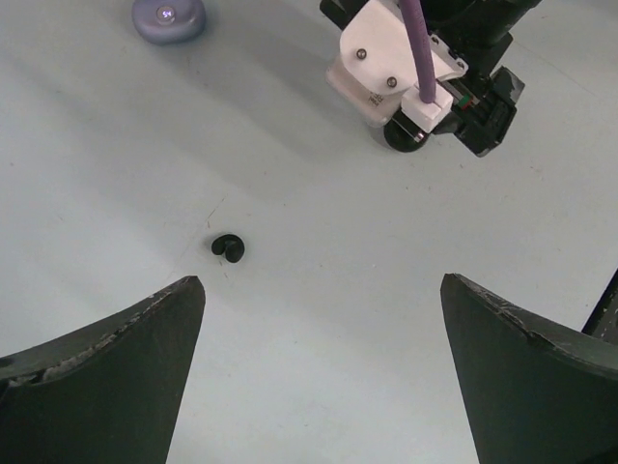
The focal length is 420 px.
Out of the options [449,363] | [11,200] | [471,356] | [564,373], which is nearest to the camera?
[564,373]

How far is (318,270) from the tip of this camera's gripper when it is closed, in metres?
0.199

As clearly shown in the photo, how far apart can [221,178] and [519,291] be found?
0.888 ft

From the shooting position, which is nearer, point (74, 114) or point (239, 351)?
point (239, 351)

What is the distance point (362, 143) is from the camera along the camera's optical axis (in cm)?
36.7

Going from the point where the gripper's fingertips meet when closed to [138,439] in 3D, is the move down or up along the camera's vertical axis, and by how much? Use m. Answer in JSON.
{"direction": "down", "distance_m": 0.030}

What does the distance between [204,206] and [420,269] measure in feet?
0.628

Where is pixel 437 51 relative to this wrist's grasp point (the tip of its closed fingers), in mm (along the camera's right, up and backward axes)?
(66, 117, -73)

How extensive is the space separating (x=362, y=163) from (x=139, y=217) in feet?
0.648

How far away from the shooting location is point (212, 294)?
34.6cm

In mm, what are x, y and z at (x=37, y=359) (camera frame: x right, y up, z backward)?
(-50, -23, -77)

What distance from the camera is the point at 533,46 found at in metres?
0.381

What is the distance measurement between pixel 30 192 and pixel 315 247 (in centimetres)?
25.1

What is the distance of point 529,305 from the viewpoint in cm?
33.8

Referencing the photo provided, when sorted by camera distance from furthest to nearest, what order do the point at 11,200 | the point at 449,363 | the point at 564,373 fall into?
the point at 11,200, the point at 449,363, the point at 564,373

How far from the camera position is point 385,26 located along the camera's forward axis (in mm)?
194

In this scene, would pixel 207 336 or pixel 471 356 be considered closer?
pixel 471 356

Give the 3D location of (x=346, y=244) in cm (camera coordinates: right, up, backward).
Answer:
(3.2, -1.0, -35.1)

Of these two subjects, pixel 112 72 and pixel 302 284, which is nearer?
pixel 302 284

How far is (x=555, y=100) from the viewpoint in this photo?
37.1 centimetres

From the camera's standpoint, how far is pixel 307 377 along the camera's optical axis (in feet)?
1.091

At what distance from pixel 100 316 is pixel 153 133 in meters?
0.162

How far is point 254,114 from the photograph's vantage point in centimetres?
37.4

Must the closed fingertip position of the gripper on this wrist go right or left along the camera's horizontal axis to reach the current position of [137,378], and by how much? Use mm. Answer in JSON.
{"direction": "left", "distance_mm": 45}

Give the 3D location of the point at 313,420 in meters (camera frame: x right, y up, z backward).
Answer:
(0.004, -0.149, -0.327)

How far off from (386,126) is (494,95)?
0.106 m

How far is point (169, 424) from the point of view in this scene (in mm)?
120
